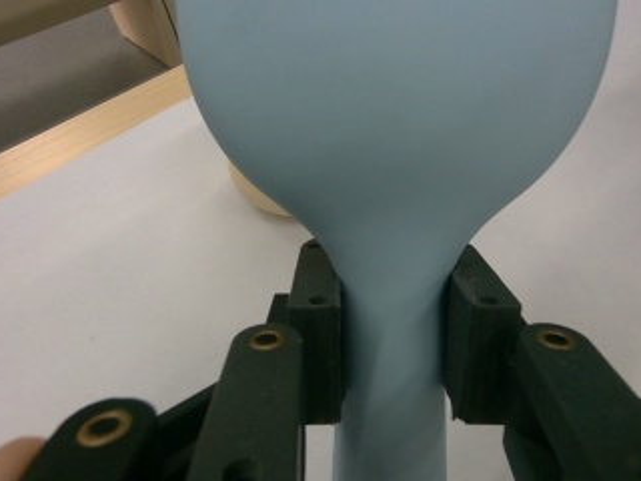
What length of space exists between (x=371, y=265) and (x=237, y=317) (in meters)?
0.179

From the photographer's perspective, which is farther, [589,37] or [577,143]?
[577,143]

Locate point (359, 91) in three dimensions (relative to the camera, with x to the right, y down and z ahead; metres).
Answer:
(0.006, -0.022, 0.063)

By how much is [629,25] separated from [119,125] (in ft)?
1.576

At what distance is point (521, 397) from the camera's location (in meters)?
0.068

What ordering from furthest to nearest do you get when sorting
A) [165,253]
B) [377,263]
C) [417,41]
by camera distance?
[165,253]
[377,263]
[417,41]

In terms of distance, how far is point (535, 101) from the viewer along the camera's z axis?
0.061m

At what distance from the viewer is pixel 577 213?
0.261 meters

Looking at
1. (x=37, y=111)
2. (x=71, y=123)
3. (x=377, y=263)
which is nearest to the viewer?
(x=377, y=263)

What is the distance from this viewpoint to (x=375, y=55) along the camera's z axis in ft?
0.196

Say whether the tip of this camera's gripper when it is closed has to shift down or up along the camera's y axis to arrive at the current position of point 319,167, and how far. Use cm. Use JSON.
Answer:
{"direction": "up", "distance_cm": 2.0}

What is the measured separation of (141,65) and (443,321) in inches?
74.07

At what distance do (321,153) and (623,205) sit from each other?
26.9cm

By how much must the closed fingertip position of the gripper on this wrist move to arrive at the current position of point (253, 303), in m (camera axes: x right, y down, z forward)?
(-0.055, 0.028, 0.138)

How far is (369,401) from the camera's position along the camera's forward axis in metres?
0.086

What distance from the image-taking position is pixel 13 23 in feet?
4.310

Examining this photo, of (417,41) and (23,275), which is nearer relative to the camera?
(417,41)

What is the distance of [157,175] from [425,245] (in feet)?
0.950

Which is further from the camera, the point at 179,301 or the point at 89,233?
the point at 89,233

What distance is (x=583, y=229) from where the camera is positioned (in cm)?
25.3

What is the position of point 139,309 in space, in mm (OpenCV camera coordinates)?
(-104, 40, 258)

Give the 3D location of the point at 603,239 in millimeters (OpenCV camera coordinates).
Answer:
(169, -1, 247)

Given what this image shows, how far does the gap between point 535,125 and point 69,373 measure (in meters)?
0.257

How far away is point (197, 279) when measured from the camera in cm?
26.6

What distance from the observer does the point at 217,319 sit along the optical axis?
0.813 ft

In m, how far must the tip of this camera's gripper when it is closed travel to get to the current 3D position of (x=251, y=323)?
0.147

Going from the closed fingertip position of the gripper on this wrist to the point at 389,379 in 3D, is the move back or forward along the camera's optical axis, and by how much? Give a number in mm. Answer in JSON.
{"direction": "back", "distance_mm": 28}
